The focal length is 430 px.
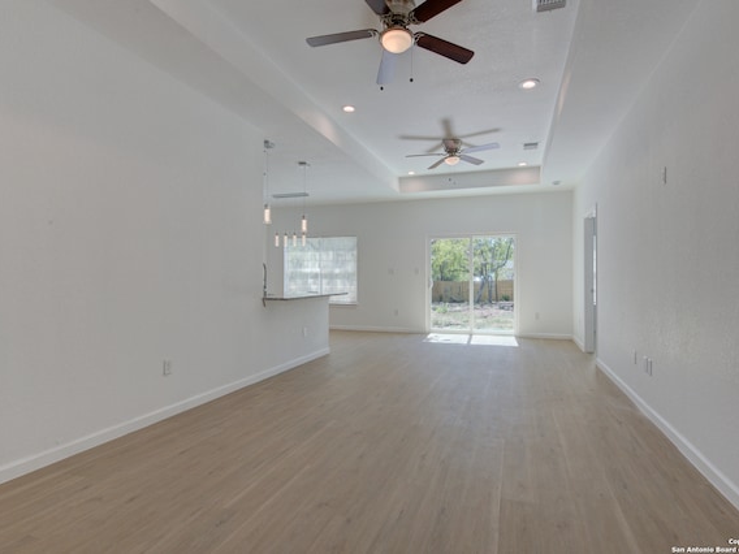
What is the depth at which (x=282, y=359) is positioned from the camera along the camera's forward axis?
5.15 metres

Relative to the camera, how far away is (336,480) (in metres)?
2.41

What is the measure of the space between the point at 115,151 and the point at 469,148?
4.10 metres

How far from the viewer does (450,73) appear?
392 centimetres

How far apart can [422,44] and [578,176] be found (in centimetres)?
492

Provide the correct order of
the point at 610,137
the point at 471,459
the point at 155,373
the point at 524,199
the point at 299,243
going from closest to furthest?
the point at 471,459
the point at 155,373
the point at 610,137
the point at 524,199
the point at 299,243

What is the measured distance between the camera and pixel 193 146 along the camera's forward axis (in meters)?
3.73

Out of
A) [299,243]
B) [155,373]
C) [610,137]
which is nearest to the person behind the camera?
[155,373]

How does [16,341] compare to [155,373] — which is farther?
[155,373]

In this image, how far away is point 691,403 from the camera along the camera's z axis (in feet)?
8.83

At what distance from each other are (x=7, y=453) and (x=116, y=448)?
1.96ft

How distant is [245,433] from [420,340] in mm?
4906

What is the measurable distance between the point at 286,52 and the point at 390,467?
10.8ft

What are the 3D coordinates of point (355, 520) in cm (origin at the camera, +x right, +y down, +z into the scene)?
(-6, 114, 201)

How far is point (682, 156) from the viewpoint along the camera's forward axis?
2.83 m

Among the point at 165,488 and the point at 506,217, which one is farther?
the point at 506,217

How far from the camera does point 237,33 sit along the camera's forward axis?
3.27 m

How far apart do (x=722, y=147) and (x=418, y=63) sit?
236 cm

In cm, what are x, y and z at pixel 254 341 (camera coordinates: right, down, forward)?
(-124, 69, 463)

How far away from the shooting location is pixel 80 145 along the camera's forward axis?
109 inches

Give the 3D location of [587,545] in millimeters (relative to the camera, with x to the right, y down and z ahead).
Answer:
(913, 1125, 1806)

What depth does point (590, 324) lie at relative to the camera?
659 cm
